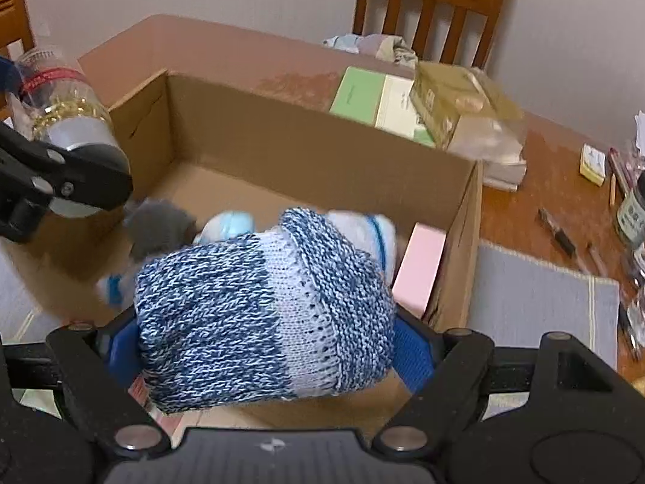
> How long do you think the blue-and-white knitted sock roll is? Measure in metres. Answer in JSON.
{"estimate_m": 0.068}
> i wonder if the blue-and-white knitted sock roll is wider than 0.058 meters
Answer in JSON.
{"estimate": false}
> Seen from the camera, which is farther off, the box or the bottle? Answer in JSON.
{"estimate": "box"}
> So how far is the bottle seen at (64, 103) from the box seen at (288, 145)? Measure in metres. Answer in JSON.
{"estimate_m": 0.236}
